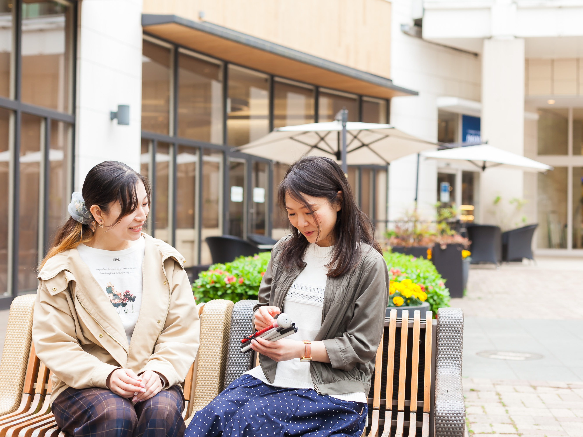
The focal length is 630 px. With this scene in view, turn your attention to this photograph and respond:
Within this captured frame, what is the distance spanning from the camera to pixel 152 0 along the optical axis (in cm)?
1114

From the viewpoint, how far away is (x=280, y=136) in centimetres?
943

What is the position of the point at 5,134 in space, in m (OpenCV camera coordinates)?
(-3.94, -1.16, 8.67)

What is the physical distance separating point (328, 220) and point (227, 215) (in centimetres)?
1120

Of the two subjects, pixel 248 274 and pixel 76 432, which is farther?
pixel 248 274

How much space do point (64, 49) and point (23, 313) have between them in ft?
25.4

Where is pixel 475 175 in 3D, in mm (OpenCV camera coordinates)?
(6051, -1412, 20752)

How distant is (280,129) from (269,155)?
1.19 metres

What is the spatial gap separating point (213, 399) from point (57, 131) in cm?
779

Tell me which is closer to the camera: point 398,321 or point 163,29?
point 398,321

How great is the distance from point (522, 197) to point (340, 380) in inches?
693

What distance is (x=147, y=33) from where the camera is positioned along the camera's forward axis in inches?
444

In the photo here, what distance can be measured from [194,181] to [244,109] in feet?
7.94

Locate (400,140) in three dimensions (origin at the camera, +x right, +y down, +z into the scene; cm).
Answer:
(167, -120, 965)

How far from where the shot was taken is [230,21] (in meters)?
12.5

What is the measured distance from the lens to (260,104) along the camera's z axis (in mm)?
14584

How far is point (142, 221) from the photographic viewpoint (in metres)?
2.58

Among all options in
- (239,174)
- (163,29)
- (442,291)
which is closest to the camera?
(442,291)

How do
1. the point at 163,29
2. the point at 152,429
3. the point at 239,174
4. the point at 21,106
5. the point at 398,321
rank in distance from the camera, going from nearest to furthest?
1. the point at 152,429
2. the point at 398,321
3. the point at 21,106
4. the point at 163,29
5. the point at 239,174

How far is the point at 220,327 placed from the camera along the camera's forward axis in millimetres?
2942

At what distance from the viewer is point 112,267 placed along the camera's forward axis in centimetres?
261

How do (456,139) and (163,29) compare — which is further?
(456,139)

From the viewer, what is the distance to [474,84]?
20267 millimetres
